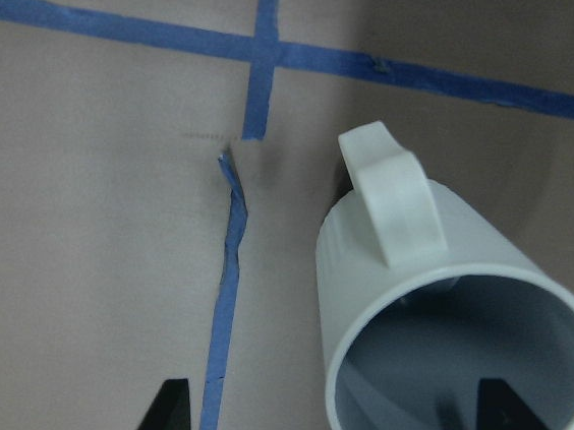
Work out how far the spot at (219, 379) is from the camera's viewpoint. Use centimeters. Answer in a sentence.
Answer:
From the look of it, the spot at (219, 379) is 25.5 centimetres from the camera.
Ranking the spot at (564, 127) and the spot at (151, 301) by distance from the camera, which comes out farther? Answer in a sentence.
Answer:
Seen from the camera, of the spot at (564, 127) and the spot at (151, 301) the further one is the spot at (151, 301).
What's the distance from my viewpoint to the spot at (11, 247)? Use centimeters. Answer in a sentence.
Answer:
The image puts the spot at (11, 247) at a depth of 22.4 centimetres.
How far does the spot at (121, 131) lie from the point of view of this shot? Use centimeters. Tell me briefly.
Answer:
The depth of the spot at (121, 131) is 20.3 centimetres.
For the log: distance between the spot at (219, 379) and the spot at (564, 127)? Use centimeters. Answer in a sentence.
Answer:
Going straight from the spot at (219, 379) to the spot at (564, 127) covers 20.9 centimetres.
Find the depth of the spot at (40, 314). Use centimeters. Answer in a sentence.
Answer:
From the viewpoint of this photo, the spot at (40, 314) is 23.8 centimetres away.
How far from the camera would you say the spot at (251, 257) is? Use centimeters. Answer in a sentence.
Answer:
The spot at (251, 257) appears at a camera distance of 22.6 centimetres.
